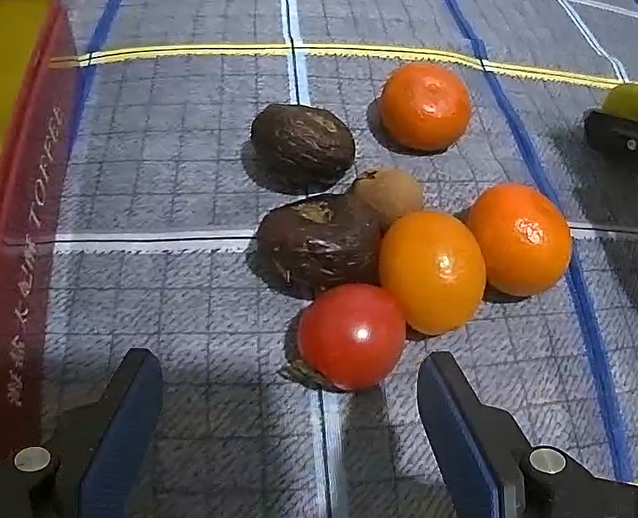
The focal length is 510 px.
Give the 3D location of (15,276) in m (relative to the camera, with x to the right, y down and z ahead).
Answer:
(-0.090, 0.006, 0.132)

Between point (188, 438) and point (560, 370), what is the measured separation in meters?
0.127

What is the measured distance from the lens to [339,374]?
13.9 centimetres

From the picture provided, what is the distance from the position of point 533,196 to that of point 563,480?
0.374 feet

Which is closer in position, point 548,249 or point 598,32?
point 548,249

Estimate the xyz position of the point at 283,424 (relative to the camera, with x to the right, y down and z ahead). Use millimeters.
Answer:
(-10, 50, 148)

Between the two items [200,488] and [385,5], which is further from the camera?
[385,5]

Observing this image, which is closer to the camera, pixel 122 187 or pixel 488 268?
pixel 488 268

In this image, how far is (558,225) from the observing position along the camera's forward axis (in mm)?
160

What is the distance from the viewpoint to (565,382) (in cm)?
16.1

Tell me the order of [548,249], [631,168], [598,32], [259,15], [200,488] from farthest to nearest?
[598,32] → [259,15] → [631,168] → [548,249] → [200,488]

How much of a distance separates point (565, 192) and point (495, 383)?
0.100m

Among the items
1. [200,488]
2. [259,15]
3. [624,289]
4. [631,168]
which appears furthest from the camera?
[259,15]

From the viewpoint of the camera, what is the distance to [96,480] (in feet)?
0.237

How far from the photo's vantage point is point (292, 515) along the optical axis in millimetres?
134

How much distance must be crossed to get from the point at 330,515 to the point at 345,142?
125 mm

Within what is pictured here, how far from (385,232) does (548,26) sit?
0.232m

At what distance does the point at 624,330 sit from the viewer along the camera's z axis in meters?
0.174

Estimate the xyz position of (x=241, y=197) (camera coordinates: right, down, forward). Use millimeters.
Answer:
(-29, -23, 189)

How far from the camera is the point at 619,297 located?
181 millimetres

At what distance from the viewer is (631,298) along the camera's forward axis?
182 millimetres

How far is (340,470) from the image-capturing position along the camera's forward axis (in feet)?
0.466

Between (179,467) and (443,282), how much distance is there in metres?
0.095
